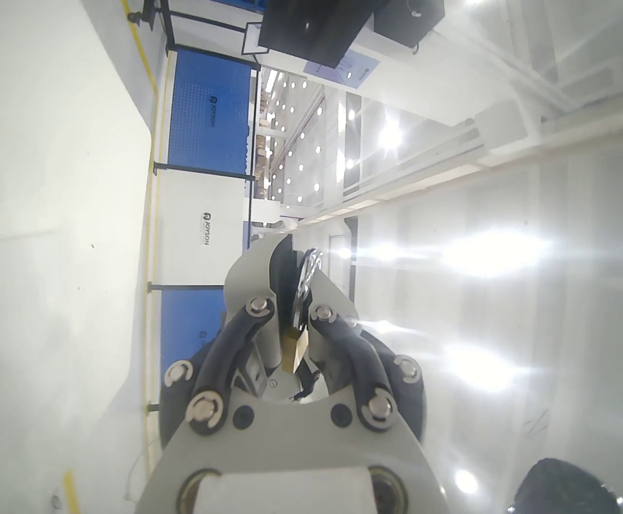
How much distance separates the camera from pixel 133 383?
242.3 centimetres

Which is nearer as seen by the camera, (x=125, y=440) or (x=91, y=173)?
(x=91, y=173)

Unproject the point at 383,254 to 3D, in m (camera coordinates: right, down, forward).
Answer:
(2.367, -0.074, 6.821)

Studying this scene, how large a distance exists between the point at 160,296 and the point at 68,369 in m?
2.965

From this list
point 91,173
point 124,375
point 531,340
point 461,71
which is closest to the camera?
point 91,173

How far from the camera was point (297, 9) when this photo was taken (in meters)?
1.745

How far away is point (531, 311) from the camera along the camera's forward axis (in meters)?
4.197

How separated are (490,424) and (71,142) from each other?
6.900 m

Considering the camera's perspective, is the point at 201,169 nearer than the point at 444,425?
Yes

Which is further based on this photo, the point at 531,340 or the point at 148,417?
the point at 531,340

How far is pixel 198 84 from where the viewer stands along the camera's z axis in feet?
9.200

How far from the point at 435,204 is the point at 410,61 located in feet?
12.303

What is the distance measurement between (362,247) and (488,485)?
6.241 meters

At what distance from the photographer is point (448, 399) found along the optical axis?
5118 mm

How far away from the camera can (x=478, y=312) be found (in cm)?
490.5

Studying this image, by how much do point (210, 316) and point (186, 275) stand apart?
0.615 m

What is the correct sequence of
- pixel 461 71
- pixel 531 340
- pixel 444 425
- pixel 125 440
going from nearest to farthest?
pixel 125 440
pixel 461 71
pixel 531 340
pixel 444 425

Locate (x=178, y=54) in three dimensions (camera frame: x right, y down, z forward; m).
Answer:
(-1.541, -2.512, 2.722)

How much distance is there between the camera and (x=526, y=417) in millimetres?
4011

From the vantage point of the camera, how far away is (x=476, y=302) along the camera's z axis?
4.966 metres

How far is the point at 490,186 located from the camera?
196.88 inches

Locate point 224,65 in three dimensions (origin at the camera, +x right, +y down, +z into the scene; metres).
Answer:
(-1.008, -2.461, 2.884)

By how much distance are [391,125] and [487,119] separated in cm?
247.6
